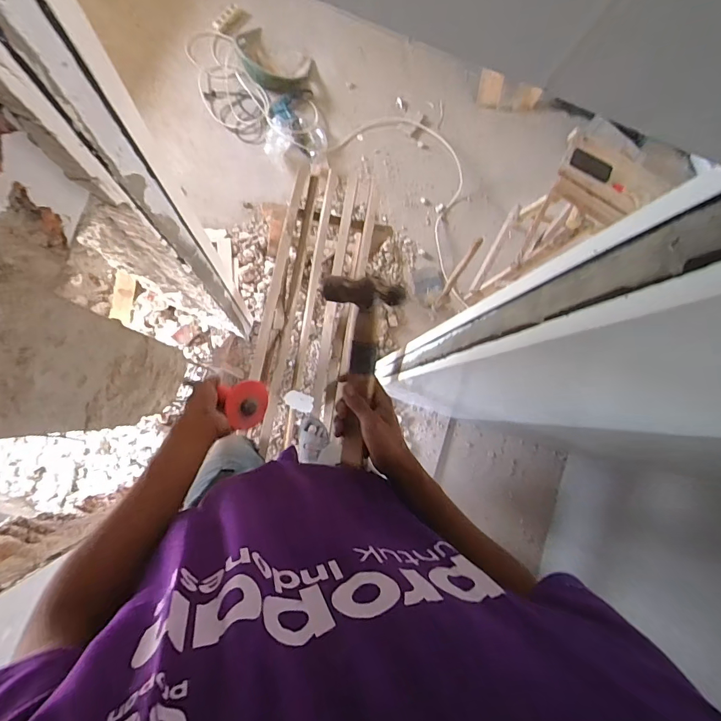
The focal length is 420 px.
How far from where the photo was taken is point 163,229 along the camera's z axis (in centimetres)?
86.1

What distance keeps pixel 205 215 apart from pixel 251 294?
0.576 m

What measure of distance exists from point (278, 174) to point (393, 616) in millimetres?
2452

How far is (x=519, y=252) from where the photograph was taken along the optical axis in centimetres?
206.4

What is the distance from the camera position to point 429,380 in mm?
2263

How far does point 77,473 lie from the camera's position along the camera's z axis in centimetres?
203.4

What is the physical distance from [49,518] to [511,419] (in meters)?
1.729

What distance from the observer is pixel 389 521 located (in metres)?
0.434

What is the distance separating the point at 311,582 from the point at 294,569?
23 millimetres

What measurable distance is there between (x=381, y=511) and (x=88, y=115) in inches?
24.65

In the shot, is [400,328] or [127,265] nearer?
[127,265]

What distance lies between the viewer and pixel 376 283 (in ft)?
1.628

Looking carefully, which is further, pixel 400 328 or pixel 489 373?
pixel 400 328

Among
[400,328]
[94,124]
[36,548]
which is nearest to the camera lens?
[94,124]

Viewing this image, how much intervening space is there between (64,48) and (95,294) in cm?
212.8

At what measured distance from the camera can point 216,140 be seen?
7.744 feet

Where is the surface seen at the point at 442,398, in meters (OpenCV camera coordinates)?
(0.456, 0.213, 2.320)

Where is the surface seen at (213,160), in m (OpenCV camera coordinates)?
(-0.816, -1.105, 2.303)

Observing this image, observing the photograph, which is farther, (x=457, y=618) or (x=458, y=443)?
(x=458, y=443)

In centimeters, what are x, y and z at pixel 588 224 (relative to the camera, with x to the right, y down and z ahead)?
(85.9, -51.1, 156.4)

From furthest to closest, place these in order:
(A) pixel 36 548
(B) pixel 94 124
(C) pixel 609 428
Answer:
(C) pixel 609 428
(A) pixel 36 548
(B) pixel 94 124

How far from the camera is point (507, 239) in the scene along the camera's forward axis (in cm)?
240.6

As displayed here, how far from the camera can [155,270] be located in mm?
1111
